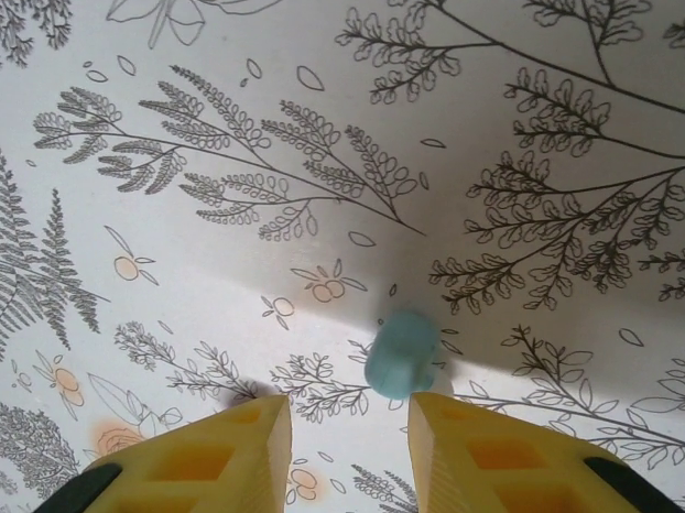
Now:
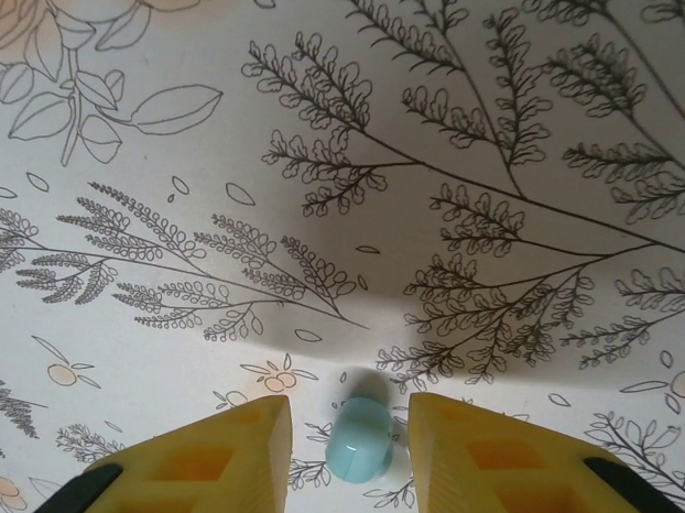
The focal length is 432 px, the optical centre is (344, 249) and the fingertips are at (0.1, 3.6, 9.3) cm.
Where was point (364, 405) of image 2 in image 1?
[412, 319]
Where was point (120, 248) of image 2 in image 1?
[191, 135]
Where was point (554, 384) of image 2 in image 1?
[627, 317]
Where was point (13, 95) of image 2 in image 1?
out of view
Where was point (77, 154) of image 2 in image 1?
[163, 36]
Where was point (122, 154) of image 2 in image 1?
[204, 35]
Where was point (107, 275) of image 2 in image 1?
[176, 164]
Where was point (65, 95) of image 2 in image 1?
out of view
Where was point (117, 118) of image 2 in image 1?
out of view
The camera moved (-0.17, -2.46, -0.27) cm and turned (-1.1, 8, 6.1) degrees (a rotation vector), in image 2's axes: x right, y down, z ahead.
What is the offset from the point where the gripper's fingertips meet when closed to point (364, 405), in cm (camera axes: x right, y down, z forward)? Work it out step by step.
Match in image 1: (412, 319)
Lens distortion: small
Corrected for the turn = (412, 319) rotated by (1.1, -8, -6.1) degrees = (358, 305)
Disparity in y = 305 - 405 = -100 px
Pixels from centre = 305 - 249 = 56 px
Depth = (focal length · move down - pixels from centre · move ahead) / disparity = (432 · (-2.46) - 56 · (-0.27)) / (-100) = (-1062.72 - (-15.12)) / (-100) = -1047.6 / (-100) = 10.5 cm
Right of the camera = (x - centre x) · depth / focal length = (364 - 344) · 10.5 / 432 = 0.5 cm
Down from the camera = (y - centre y) · depth / focal length = (405 - 249) · 10.5 / 432 = 3.8 cm
Offset = (right, down, depth) - fingertips = (0.5, 3.8, 10.5) - (0.1, 3.6, 9.3) = (0.4, 0.2, 1.2) cm
Between the fingers? maybe
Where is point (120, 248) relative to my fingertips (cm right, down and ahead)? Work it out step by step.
Match in image 1: (191, 135)
Lens distortion: small
Corrected for the turn = (191, 135) rotated by (1.1, -8, -6.1) degrees = (105, 140)
Disparity in y = 140 - 248 = -108 px
Pixels from centre = 140 - 249 = -109 px
Depth = (focal length · move down - pixels from centre · move ahead) / disparity = (432 · (-2.46) - (-109) · (-0.27)) / (-108) = (-1062.72 - 29.43) / (-108) = -1092.15 / (-108) = 10.1 cm
Right of the camera = (x - centre x) · depth / focal length = (120 - 344) · 10.1 / 432 = -5.2 cm
Down from the camera = (y - centre y) · depth / focal length = (248 - 249) · 10.1 / 432 = 0.0 cm
Offset = (right, down, depth) - fingertips = (-5.2, 0.0, 10.1) - (0.1, 3.6, 9.3) = (-5.3, -3.6, 0.8) cm
Between the fingers? no
